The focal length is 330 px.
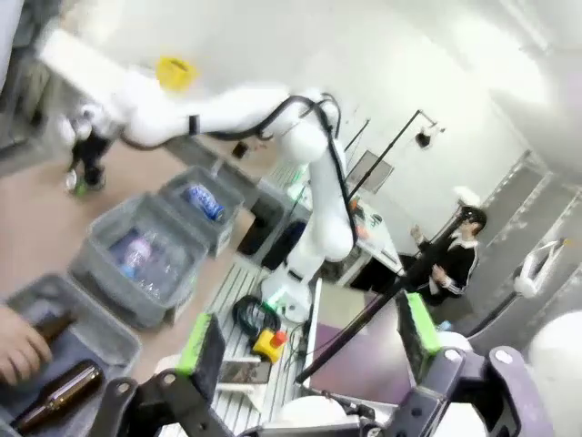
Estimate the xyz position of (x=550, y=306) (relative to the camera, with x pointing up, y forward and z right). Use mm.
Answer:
(-673, 2028, 2115)

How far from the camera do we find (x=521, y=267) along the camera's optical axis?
46.14 inches

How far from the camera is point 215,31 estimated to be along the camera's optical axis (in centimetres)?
288.5

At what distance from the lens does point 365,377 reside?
941 millimetres

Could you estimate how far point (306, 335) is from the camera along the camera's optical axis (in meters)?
1.124

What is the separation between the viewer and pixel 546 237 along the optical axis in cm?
243.3

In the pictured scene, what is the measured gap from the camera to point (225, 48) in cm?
313.4

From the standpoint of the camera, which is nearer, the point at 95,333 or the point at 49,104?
the point at 95,333

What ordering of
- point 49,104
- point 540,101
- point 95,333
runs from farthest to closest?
point 540,101, point 49,104, point 95,333

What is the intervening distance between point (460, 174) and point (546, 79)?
1723 mm

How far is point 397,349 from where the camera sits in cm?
109.4

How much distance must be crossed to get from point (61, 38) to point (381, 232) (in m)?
2.686

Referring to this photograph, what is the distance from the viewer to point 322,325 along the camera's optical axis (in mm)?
1137

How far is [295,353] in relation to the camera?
102.4 centimetres

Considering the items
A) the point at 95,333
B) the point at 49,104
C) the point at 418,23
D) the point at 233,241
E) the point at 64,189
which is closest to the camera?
the point at 95,333

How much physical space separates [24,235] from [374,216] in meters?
2.627

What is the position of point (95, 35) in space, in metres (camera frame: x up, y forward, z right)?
(1.195, 1.590, -1.245)

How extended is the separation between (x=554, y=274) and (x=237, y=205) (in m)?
2.630

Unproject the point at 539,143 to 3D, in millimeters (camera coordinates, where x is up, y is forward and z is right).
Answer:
(880, 2806, 2725)

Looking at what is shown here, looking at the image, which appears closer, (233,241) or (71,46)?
(233,241)

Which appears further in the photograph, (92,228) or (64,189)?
(64,189)

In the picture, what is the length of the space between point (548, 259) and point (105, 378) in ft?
5.191

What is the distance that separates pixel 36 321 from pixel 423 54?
3655 millimetres
